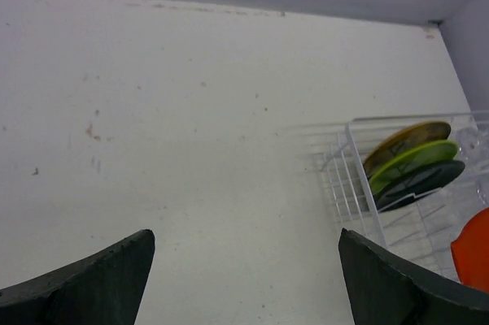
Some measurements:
**With the camera turning leftward, would whatever is at the centre of the current view leave the shot later or earlier than the lime green plate at (430, 153)?**
Later

**Is there more horizontal room between the lime green plate at (430, 153) and the right edge of the photo than between it and the left edge?**
No

